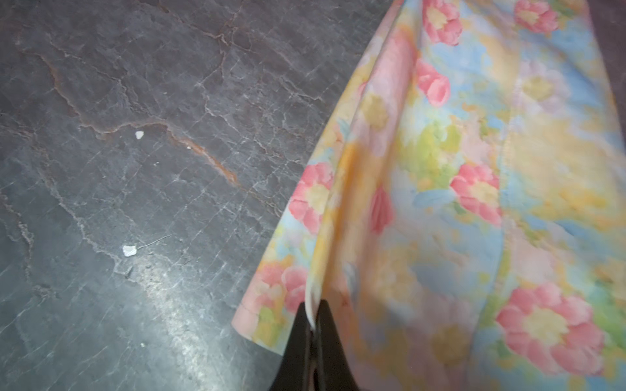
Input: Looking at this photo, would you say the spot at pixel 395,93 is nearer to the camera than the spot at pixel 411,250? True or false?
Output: False
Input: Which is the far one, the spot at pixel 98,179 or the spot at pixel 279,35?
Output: The spot at pixel 279,35
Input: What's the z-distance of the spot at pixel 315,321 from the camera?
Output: 3.2 inches
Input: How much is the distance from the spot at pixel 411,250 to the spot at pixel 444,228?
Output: 1.0 inches
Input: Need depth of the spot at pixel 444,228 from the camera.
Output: 5.4 inches
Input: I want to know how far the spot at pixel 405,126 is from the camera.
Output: 6.1 inches
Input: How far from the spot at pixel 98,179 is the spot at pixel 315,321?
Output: 6.8 inches
